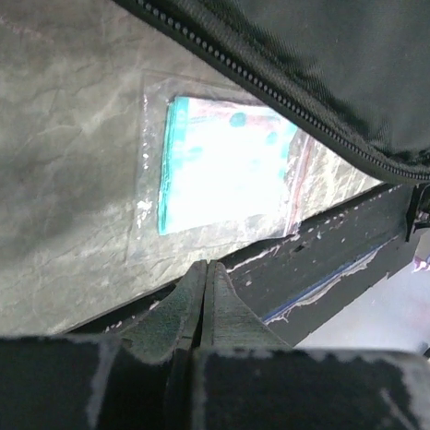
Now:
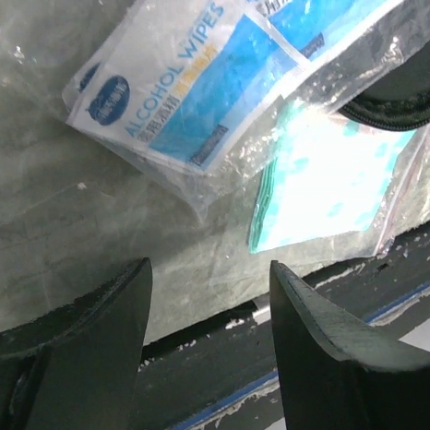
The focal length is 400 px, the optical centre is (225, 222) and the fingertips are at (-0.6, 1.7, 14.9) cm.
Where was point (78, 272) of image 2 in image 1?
out of view
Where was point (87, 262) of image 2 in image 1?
[3, 246]
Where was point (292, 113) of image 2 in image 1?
[179, 109]
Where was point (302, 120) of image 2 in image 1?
[190, 114]
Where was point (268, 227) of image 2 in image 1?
[173, 211]
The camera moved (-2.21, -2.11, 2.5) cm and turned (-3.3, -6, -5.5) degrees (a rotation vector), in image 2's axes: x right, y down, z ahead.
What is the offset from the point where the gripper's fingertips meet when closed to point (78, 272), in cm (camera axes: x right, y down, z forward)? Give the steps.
In image 1: out of view, so can't triangulate
Depth: about 13.6 cm
Right of the camera = (x - centre x) * depth / focal length = (78 - 225) * 13.6 / 400 = -5.0 cm
Down from the camera = (y - centre y) * depth / focal length = (272 - 222) * 13.6 / 400 = 1.7 cm
Offset = (right, down, depth) - fingertips = (-5.0, 1.7, 13.6) - (-0.6, 1.7, 14.9) = (-4.4, 0.0, -1.3) cm
Between the fingers? maybe
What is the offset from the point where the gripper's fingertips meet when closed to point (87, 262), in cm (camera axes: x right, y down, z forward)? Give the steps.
In image 1: (3, 246)
Lens distortion: small
Without the rotation = (3, 246) rotated by (3.3, 6, 5.5) degrees = (55, 204)
Shift in y = 204 - 262 = -58 px
Pixels from centre = 204 - 222 = -18 px
Depth = (focal length * move down - pixels from centre * move ahead) / shift = (400 * (-2.11) - (-18) * 2.5) / (-58) = (-844 - (-45)) / (-58) = -799 / (-58) = 13.8 cm
Right of the camera = (x - centre x) * depth / focal length = (87 - 225) * 13.8 / 400 = -4.8 cm
Down from the camera = (y - centre y) * depth / focal length = (262 - 222) * 13.8 / 400 = 1.4 cm
Offset = (right, down, depth) - fingertips = (-4.8, 1.4, 13.8) - (-0.6, 1.7, 14.9) = (-4.2, -0.3, -1.1) cm
Between the fingers? maybe
